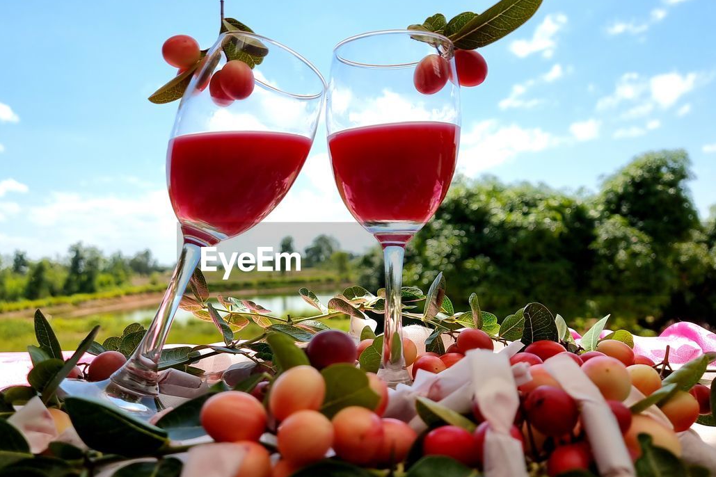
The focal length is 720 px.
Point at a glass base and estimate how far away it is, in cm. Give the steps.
Pixel: (133, 398)
Endpoints: (60, 389), (202, 393)
Apparent size = √((202 - 60)² + (393 - 389)²) = 142 px
Physical size ≈ 6.6 cm
Distance from the camera = focal length × physical size / apparent size = 720 × 6.6 / 142 = 33.5 cm
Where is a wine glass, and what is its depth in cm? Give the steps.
Pixel: (221, 179)
Endpoints: (125, 408), (277, 45)
Apparent size = √((277 - 125)² + (408 - 45)²) = 394 px
Physical size ≈ 20.4 cm
Distance from the camera = focal length × physical size / apparent size = 720 × 20.4 / 394 = 37.3 cm
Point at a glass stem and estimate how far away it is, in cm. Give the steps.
Pixel: (158, 330)
Endpoints: (129, 392), (195, 245)
Apparent size = √((195 - 129)² + (392 - 245)²) = 161 px
Physical size ≈ 7.7 cm
Distance from the camera = focal length × physical size / apparent size = 720 × 7.7 / 161 = 34.4 cm
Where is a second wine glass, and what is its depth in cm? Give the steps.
Pixel: (393, 147)
Endpoints: (393, 30), (393, 385)
Apparent size = 385 - 30 = 355 px
Physical size ≈ 19.4 cm
Distance from the camera = focal length × physical size / apparent size = 720 × 19.4 / 355 = 39.3 cm
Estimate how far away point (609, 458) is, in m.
0.210
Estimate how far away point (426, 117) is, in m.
0.386
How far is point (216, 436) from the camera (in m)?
0.222
